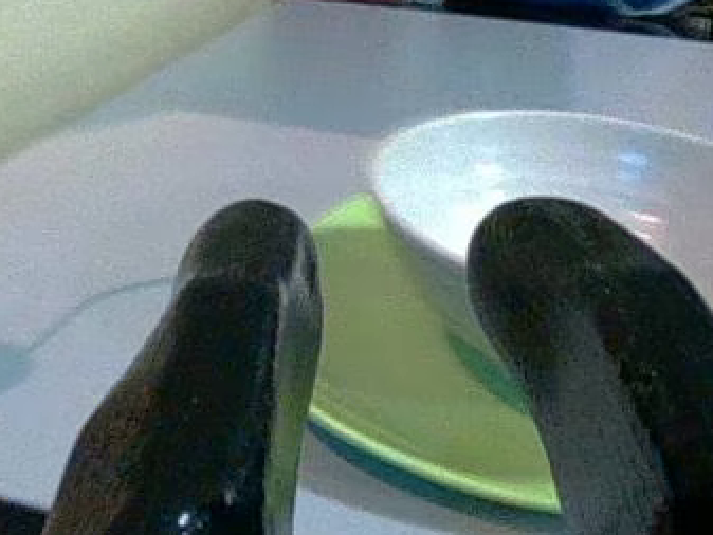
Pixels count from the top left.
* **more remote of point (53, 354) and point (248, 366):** point (53, 354)
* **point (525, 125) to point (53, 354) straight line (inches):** 7.9
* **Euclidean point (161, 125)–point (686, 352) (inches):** 19.1
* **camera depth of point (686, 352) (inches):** 2.7
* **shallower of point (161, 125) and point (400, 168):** point (400, 168)
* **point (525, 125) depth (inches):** 13.5
